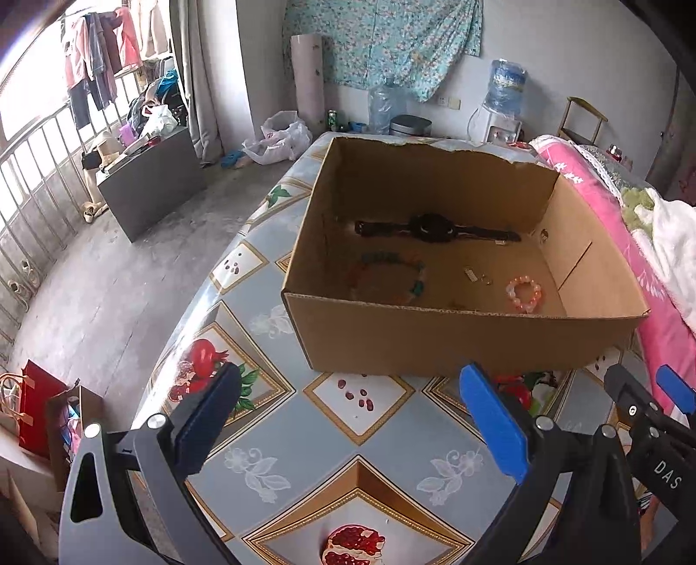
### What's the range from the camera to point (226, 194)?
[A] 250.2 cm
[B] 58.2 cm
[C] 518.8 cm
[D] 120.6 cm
[D]

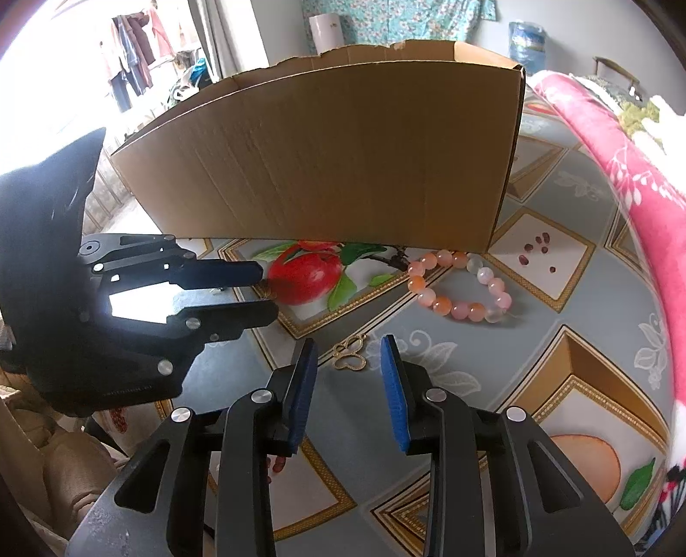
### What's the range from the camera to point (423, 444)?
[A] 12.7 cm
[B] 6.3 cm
[B]

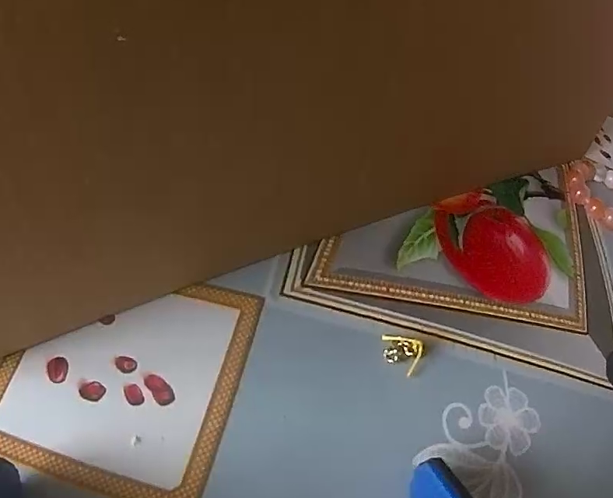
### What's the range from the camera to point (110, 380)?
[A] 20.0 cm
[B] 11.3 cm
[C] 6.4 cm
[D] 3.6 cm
[B]

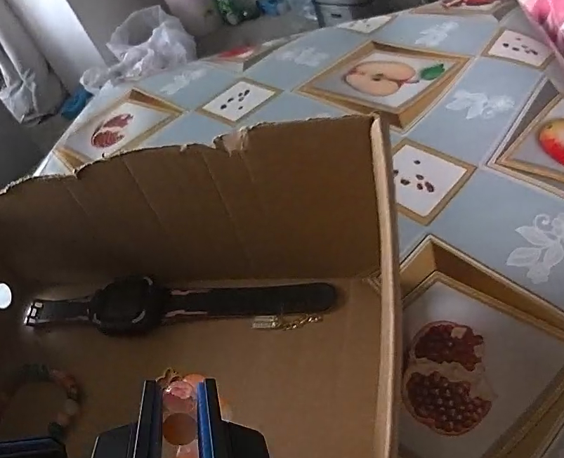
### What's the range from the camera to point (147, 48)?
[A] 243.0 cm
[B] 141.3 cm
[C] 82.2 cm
[B]

